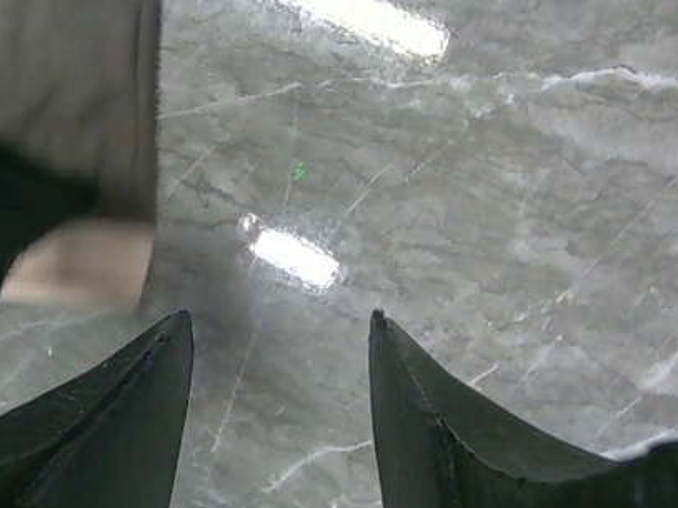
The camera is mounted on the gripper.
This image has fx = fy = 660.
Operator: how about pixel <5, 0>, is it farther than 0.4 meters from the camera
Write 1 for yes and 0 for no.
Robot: 0
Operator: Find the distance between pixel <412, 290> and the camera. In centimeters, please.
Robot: Roughly 29.0 centimeters
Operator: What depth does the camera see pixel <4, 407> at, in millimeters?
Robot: Roughly 378 millimeters
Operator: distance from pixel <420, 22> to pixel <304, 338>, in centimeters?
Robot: Roughly 15.0 centimeters
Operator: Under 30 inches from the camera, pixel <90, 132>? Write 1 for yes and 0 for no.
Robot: 1
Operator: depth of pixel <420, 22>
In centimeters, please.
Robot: Roughly 27.6 centimeters
